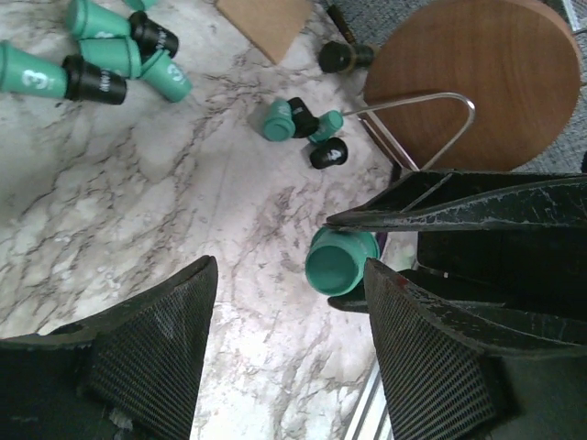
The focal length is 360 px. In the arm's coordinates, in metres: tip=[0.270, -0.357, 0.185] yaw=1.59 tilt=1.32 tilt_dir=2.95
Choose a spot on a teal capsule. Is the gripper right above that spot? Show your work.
Teal capsule: pixel (339, 263)
Spot straight below the gripper: (143, 309)
Offset right in the picture ≈ 0.027 m
Offset up in the picture ≈ 0.002 m
Picture right, in the arm's axes = (cos(yaw), sin(yaw)) = (cos(1.59), sin(1.59)) = (-0.019, 1.000)
Picture up, in the arm's axes = (-sin(yaw), cos(yaw)) = (-1.000, -0.019)
Move = offset right × picture right + offset up × picture up = 0.027 × (-0.019, 1.000) + 0.002 × (-1.000, -0.019) = (-0.003, 0.027) m
New position = tip + move = (0.270, -0.357) + (-0.003, 0.027) = (0.267, -0.330) m
Distance to move = √((-0.003)² + 0.027²) = 0.027 m
Lined up (within 0.02 m)? 0.027 ≥ 0.02, so no
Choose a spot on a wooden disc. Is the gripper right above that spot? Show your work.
Wooden disc: pixel (477, 82)
Spot straight below the gripper: (143, 309)
Offset right in the picture ≈ 0.298 m
Offset up in the picture ≈ 0.269 m
Picture right, in the arm's axes = (cos(yaw), sin(yaw)) = (cos(1.59), sin(1.59)) = (-0.019, 1.000)
Picture up, in the arm's axes = (-sin(yaw), cos(yaw)) = (-1.000, -0.019)
Move = offset right × picture right + offset up × picture up = 0.298 × (-0.019, 1.000) + 0.269 × (-1.000, -0.019) = (-0.275, 0.293) m
New position = tip + move = (0.270, -0.357) + (-0.275, 0.293) = (-0.005, -0.064) m
Distance to move = √((-0.275)² + 0.293²) = 0.402 m
Lined up (within 0.02 m)? 0.402 ≥ 0.02, so no
